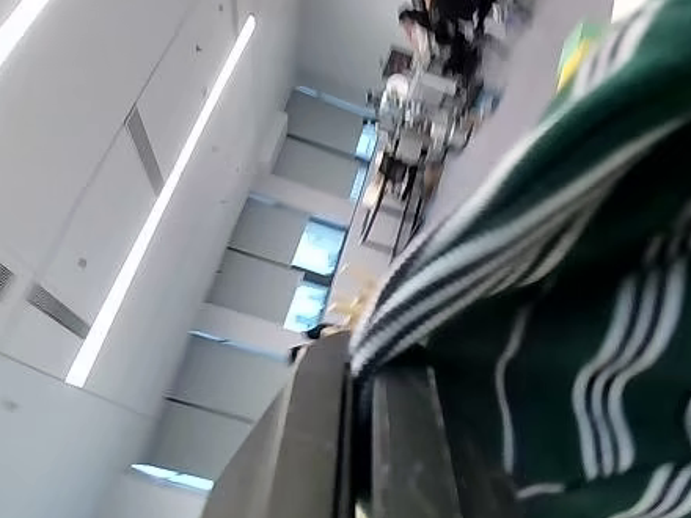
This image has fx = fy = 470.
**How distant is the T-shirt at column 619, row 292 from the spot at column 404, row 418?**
That's roughly 0.074 meters.

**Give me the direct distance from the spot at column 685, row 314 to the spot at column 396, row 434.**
It comes to 0.094 meters.

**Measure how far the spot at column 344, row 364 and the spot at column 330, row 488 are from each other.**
It comes to 0.022 meters.

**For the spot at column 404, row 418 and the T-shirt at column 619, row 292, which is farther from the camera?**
The T-shirt at column 619, row 292 is further.

